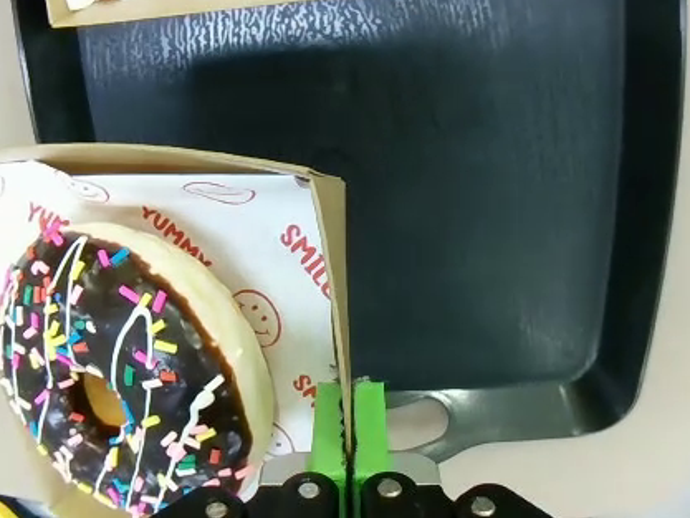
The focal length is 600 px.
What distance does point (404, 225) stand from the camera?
282mm

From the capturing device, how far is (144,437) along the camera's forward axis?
0.486ft

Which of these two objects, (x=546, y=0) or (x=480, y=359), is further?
(x=480, y=359)

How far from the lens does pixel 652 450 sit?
0.34 meters

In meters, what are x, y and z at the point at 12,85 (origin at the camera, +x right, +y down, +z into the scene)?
(-0.172, -0.090, 0.269)

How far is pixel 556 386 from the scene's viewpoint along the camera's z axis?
12.43 inches

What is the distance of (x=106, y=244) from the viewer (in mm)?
137

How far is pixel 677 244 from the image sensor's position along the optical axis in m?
0.28

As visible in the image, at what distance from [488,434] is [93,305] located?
0.24 m

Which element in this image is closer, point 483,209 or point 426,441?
point 483,209

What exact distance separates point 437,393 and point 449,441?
2.7cm

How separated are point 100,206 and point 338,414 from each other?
0.256 ft

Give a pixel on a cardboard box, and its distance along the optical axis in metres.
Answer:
(306, 201), 0.137 metres

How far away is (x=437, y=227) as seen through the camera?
0.924 ft

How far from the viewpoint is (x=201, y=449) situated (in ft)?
0.48

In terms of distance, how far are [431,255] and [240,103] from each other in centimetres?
11.5

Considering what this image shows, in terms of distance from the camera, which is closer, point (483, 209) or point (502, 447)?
point (483, 209)

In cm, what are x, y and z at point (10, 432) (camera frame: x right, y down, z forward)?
(-24.6, 12.8, 38.2)
